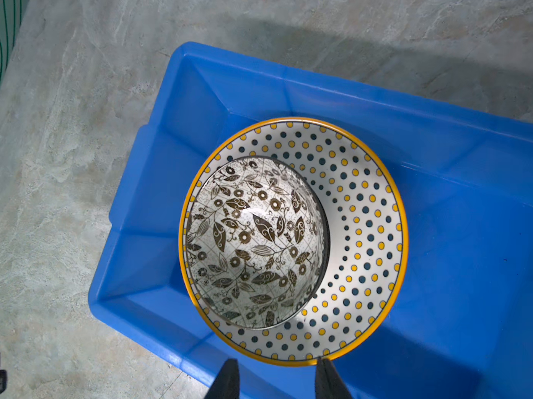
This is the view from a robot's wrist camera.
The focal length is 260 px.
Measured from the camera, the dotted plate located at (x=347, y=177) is 0.240m away.
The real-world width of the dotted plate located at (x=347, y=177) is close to 0.184m.
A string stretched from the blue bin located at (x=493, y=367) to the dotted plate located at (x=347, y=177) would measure 0.201m.
